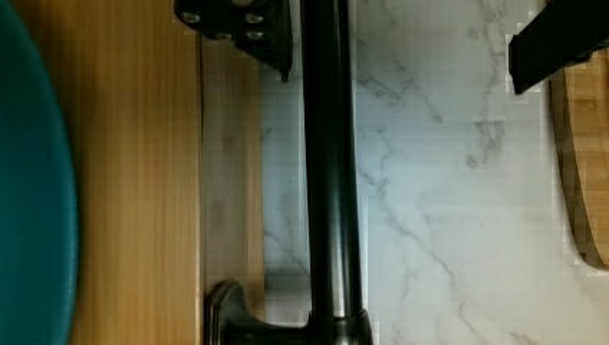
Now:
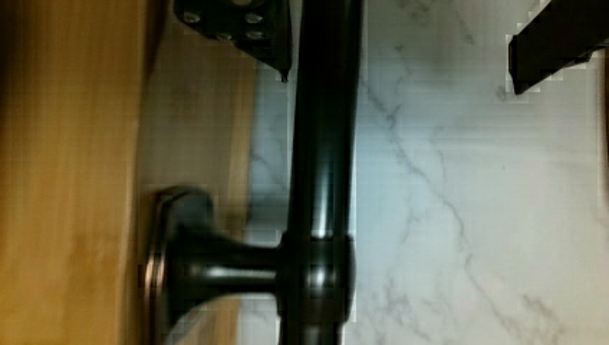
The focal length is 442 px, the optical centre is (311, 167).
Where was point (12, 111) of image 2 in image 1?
[100, 255]
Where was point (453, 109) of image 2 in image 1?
[432, 178]
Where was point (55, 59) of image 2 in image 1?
[131, 212]
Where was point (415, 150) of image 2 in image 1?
[404, 215]
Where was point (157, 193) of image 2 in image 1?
[206, 296]
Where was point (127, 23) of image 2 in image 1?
[185, 180]
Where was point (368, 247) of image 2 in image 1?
[374, 305]
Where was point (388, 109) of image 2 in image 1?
[377, 183]
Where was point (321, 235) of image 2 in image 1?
[341, 315]
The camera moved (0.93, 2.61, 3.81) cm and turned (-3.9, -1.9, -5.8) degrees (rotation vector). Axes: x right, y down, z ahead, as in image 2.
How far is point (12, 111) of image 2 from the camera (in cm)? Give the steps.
In image 1: (100, 255)
Lens distortion: small
With the camera's turn undone = (100, 255) rotated by (3.9, 1.9, 5.8) degrees = (114, 203)
Parallax in x = 114 - 12 = 102 px
Pixels from centre = 114 - 311 = -197 px
Depth = (focal length * move right - pixels from centre * move ahead) / parallax = (442 * 0.93 - (-197) * 3.81) / 102 = (411.06 - (-750.57)) / 102 = 1161.63 / 102 = 11.4 cm
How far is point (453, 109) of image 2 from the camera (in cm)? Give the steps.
In image 1: (432, 178)
Lens distortion: small
With the camera's turn undone = (432, 178) rotated by (3.9, 1.9, 5.8) degrees = (448, 161)
Parallax in y = 161 - 109 = 52 px
Pixels from centre = 161 - 167 = -6 px
Depth = (focal length * move down - pixels from centre * move ahead) / parallax = (442 * 2.61 - (-6) * 3.81) / 52 = (1153.62 - (-22.86)) / 52 = 1176.48 / 52 = 22.6 cm
